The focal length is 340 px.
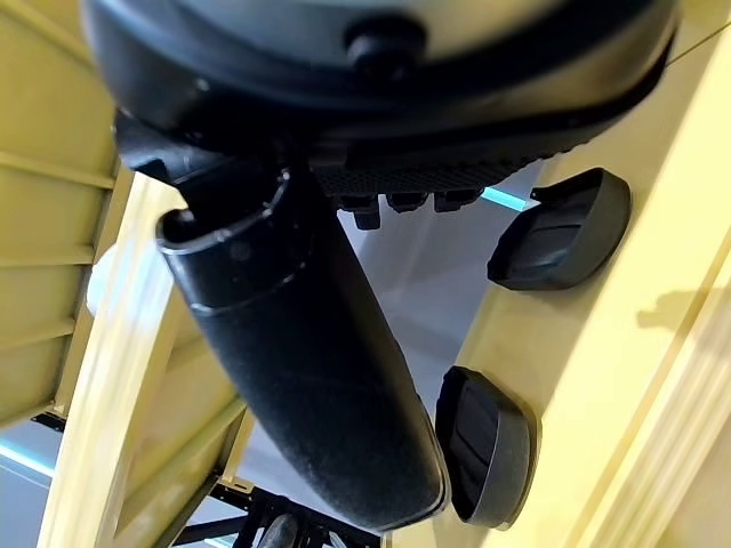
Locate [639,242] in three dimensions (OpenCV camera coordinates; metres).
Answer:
(0.260, -0.039, 0.329)

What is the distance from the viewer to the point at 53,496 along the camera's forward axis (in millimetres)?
286

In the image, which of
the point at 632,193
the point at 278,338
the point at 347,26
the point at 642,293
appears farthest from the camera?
the point at 632,193

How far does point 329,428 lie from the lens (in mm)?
69

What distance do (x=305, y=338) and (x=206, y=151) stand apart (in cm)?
3.4

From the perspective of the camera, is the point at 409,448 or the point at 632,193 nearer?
the point at 409,448

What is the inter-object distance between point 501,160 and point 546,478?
37.2 centimetres

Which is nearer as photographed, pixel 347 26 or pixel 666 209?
pixel 347 26

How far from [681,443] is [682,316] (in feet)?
0.291

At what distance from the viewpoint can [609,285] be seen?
34.7 cm

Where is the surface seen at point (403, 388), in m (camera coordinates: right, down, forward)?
(0.008, 0.023, 0.075)

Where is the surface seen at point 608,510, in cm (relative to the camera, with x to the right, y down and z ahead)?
(17.8, 16.6, 25.2)

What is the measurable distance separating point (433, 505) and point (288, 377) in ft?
0.176

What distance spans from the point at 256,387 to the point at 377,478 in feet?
0.114

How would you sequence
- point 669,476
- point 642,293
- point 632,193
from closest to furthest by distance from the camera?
point 669,476 → point 642,293 → point 632,193

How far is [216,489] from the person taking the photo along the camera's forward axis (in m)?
0.750

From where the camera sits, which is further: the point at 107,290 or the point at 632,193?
the point at 632,193

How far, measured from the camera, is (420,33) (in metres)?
0.042

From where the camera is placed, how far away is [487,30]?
42 mm

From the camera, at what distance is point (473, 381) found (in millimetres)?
513

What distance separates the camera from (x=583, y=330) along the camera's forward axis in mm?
362

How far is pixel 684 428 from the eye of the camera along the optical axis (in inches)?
9.25

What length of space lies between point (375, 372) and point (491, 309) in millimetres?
620
